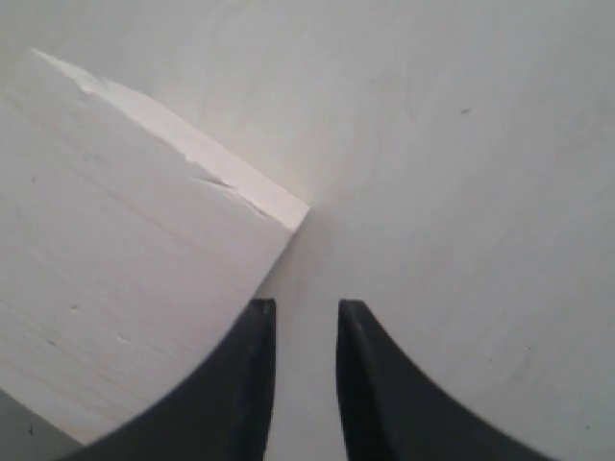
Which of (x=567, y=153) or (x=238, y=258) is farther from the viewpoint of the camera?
(x=567, y=153)

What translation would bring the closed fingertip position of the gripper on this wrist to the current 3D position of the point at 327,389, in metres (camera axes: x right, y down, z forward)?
(0.007, 0.044, 0.081)

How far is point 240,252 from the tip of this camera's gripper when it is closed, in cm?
2.8

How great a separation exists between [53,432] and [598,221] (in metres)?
0.245

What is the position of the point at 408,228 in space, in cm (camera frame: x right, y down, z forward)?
(4.2, 0.8, 19.4)

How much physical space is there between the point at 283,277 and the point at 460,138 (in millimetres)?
92

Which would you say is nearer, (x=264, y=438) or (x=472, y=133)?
(x=264, y=438)

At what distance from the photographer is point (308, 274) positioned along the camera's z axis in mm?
198

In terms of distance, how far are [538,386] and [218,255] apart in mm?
152

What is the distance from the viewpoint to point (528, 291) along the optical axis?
19.3 centimetres

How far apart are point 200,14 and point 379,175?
9.8 centimetres

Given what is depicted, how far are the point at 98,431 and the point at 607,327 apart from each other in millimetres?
188

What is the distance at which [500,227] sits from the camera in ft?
0.630

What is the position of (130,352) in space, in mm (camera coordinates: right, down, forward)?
(-45, 37, 123)

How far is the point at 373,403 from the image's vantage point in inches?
2.92

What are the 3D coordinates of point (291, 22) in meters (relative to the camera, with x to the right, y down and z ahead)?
(-0.006, -0.076, 0.192)

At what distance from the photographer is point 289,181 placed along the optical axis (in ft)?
0.642

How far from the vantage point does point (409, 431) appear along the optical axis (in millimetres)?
65

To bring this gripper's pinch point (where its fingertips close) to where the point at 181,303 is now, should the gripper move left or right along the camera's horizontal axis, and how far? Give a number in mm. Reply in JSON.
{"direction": "left", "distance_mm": 33}

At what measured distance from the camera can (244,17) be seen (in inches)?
7.62

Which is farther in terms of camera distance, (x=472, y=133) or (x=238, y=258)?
(x=472, y=133)

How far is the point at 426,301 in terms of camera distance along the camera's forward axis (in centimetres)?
19.6

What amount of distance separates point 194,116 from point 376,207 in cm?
8.4

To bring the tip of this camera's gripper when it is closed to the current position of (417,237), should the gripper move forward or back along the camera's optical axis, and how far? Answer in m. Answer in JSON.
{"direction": "forward", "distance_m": 0.075}

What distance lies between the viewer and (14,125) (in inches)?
4.78
